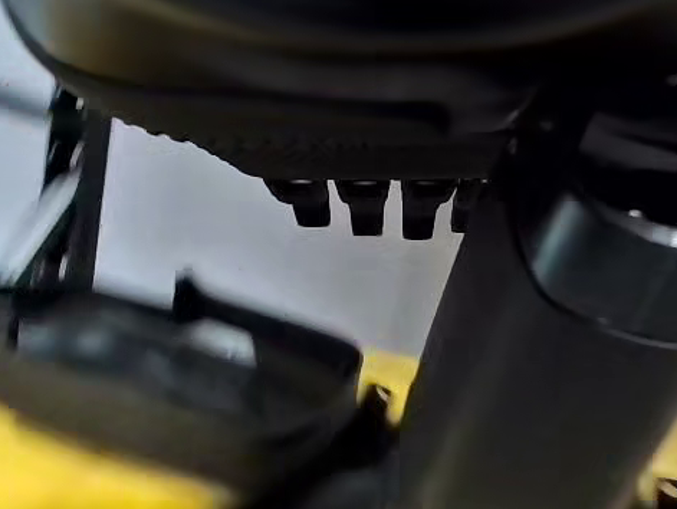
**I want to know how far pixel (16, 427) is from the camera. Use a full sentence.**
Pixel (16, 427) sits 16 cm from the camera.

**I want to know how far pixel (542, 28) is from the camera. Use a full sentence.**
Pixel (542, 28) sits 5 cm from the camera.

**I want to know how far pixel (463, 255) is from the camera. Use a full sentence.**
Pixel (463, 255) sits 7 cm from the camera.

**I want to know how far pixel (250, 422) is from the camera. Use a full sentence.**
Pixel (250, 422) sits 18 cm from the camera.

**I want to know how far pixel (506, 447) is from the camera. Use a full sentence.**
Pixel (506, 447) sits 7 cm from the camera.

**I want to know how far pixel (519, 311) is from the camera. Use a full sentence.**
Pixel (519, 311) sits 6 cm from the camera.

